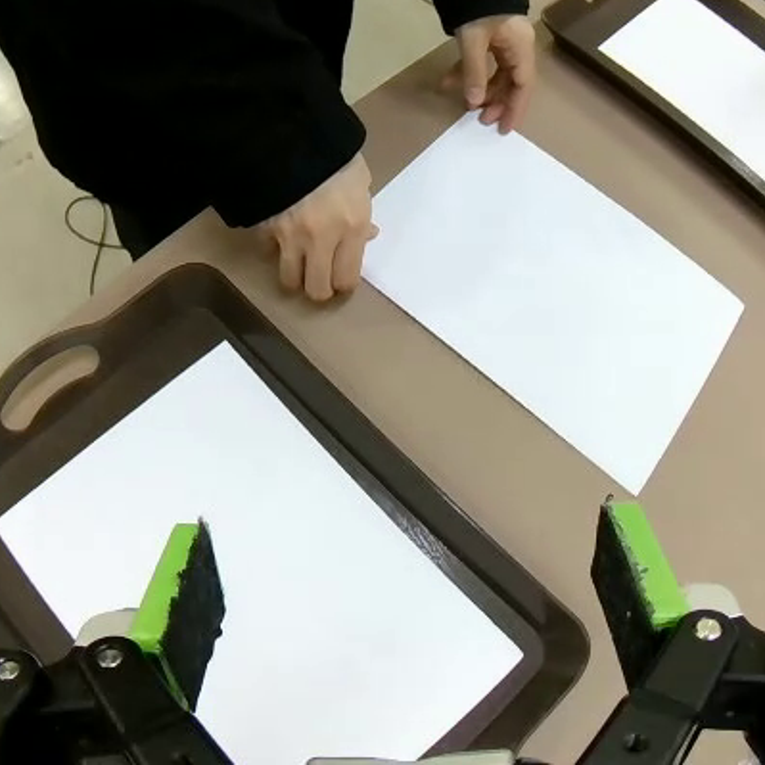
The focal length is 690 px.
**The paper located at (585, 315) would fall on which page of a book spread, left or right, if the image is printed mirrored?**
Left

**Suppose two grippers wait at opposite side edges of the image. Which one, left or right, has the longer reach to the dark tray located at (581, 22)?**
Left

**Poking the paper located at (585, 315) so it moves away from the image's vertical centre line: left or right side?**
Left

